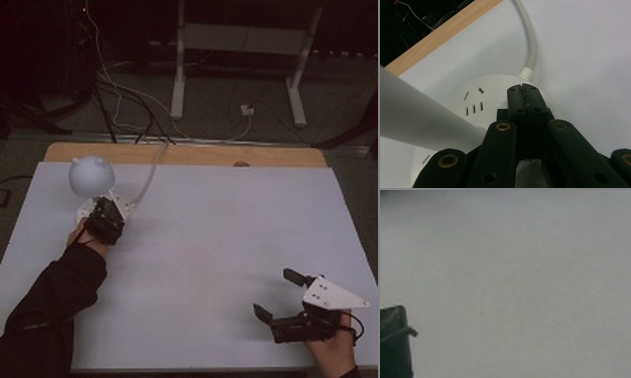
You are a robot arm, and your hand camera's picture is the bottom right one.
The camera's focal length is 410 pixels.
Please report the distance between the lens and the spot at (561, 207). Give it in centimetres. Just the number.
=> 33.7
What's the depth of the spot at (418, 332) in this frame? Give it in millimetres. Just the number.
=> 236
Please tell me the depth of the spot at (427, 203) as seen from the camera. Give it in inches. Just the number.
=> 14.4
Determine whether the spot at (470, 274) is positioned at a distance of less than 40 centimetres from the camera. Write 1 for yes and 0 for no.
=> 1
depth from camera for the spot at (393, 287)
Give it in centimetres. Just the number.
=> 27.3
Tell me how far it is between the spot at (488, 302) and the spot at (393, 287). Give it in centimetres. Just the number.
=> 6.6
